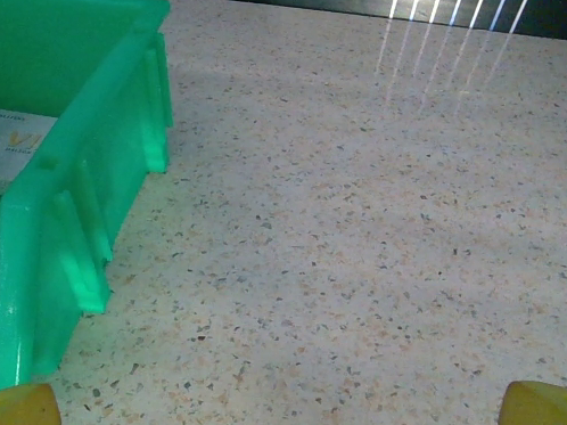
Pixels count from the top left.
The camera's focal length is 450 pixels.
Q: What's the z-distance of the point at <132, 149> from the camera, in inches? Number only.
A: 8.1
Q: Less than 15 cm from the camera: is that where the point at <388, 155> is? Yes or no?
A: No.
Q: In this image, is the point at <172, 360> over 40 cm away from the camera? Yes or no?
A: No.
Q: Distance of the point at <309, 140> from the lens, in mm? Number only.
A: 279
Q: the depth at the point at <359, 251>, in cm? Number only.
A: 21.8
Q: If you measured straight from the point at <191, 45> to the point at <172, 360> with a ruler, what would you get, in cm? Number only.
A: 26.7
